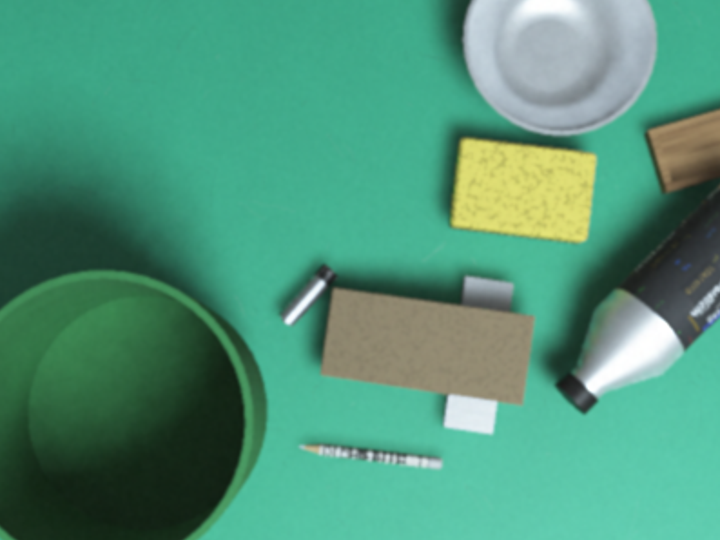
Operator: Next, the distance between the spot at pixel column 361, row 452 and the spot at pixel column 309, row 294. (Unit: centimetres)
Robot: 11.9 centimetres.
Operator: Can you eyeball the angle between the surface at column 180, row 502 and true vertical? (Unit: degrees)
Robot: 90°.
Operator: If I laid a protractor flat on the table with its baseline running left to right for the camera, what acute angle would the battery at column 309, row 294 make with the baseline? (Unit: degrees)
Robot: 48°.
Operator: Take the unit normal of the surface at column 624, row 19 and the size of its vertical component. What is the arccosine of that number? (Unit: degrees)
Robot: 56°.
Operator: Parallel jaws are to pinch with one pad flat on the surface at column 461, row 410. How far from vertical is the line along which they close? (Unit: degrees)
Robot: 0°.
